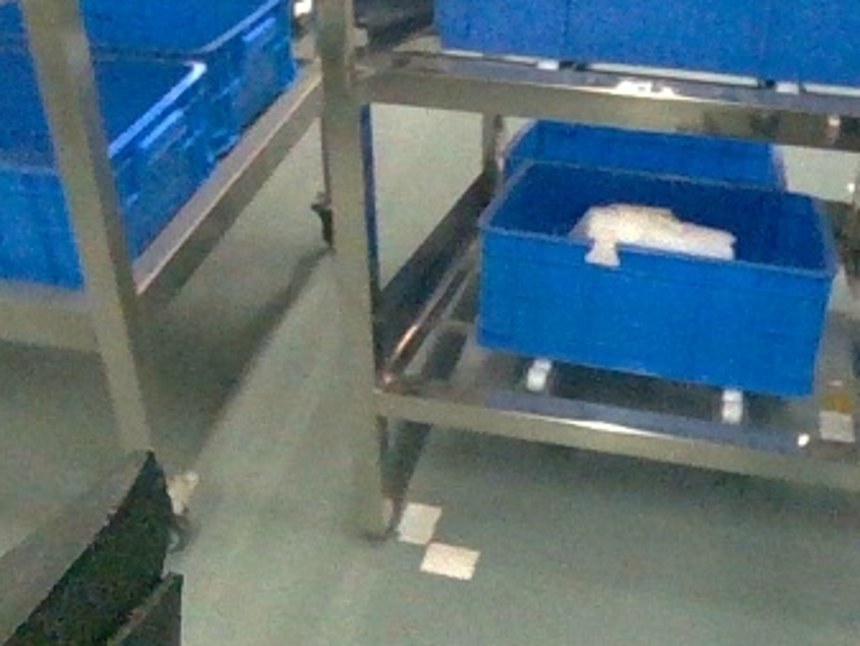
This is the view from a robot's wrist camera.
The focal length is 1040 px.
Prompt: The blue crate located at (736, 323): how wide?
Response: That'd be about 0.41 metres.

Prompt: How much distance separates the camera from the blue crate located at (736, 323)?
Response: Close to 1.21 metres.

